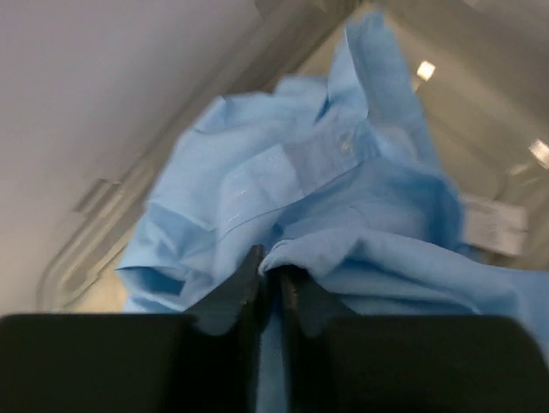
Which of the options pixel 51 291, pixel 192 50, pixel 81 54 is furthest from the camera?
pixel 51 291

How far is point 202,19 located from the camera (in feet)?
0.821

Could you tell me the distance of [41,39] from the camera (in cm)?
18.0

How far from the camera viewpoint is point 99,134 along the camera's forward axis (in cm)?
25.5

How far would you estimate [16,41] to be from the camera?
0.567 ft

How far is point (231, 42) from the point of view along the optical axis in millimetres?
291

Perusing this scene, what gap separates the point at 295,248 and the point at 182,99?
0.222m

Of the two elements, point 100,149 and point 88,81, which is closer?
point 88,81

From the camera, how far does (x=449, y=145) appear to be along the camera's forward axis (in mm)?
337

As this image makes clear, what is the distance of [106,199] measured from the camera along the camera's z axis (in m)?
0.286

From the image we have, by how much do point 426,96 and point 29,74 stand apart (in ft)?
1.078

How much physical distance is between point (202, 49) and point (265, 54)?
6.1cm

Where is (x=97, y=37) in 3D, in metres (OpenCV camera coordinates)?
(-0.103, -0.098, 0.202)

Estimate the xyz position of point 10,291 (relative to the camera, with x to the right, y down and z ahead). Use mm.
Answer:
(-237, 76, 308)

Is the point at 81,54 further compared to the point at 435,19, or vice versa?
the point at 435,19

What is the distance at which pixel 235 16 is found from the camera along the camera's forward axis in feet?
0.898

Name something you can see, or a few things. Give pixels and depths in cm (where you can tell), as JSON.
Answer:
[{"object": "container", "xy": [104, 192], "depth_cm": 28.5}, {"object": "light blue shirt", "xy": [346, 208]}]

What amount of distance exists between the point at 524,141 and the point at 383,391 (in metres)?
0.377
